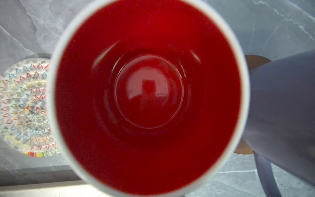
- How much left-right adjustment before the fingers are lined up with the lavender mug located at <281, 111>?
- Right: 7.8 centimetres
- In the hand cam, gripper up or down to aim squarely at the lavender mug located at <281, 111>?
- Up
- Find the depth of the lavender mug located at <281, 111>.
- 6.7 centimetres
